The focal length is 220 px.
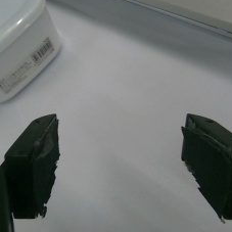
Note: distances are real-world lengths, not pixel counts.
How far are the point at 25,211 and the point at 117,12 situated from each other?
24.0cm

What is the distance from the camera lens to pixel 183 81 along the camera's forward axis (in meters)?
0.204

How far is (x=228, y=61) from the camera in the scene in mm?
206

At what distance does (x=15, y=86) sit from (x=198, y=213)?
0.195 m

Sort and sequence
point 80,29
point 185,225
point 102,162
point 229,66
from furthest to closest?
point 80,29
point 229,66
point 102,162
point 185,225

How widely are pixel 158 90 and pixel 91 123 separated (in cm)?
6.8

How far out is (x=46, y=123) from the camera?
3.56 inches

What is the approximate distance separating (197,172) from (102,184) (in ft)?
0.331

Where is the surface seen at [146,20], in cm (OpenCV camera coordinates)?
(3.3, -10.3, 24.3)

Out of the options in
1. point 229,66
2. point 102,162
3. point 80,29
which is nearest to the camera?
point 102,162

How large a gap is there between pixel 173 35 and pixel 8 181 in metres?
0.211

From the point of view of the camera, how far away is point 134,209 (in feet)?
0.538

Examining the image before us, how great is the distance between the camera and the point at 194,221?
0.156 m

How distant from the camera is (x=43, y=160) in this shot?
0.075 metres

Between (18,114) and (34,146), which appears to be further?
(18,114)

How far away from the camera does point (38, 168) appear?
7.1 cm

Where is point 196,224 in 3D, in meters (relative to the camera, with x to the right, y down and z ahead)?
(0.055, 0.074, 0.155)

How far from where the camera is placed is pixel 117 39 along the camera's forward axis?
0.238m

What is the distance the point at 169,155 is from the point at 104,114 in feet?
0.218

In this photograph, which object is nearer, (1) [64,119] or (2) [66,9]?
(1) [64,119]

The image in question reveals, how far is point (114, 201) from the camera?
6.62 inches

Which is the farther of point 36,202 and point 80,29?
point 80,29

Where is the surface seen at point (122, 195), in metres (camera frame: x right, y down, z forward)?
(0.004, 0.061, 0.169)
